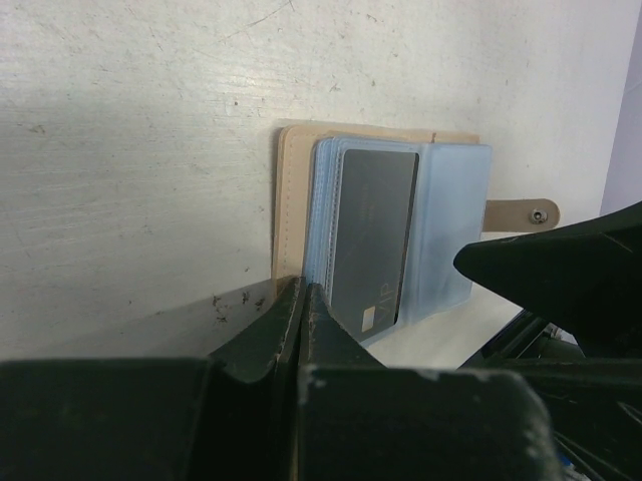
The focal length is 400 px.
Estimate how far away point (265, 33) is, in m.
0.123
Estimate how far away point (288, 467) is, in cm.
8.4
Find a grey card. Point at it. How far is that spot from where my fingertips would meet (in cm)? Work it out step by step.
Where the fingertips would meet: at (305, 290), depth ≈ 14.9 cm
Grey card: at (377, 179), depth ≈ 16.3 cm
Forward = object depth - fingertip depth = 16.3 - 14.9 = 1.4 cm
Right of the fingertips ≈ 2.9 cm
Down from the fingertips ≈ -4.4 cm
Total distance = sqrt(forward^2 + right^2 + down^2) = sqrt(1.4^2 + 2.9^2 + (-4.4)^2) = 5.5 cm
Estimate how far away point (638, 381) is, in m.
0.108
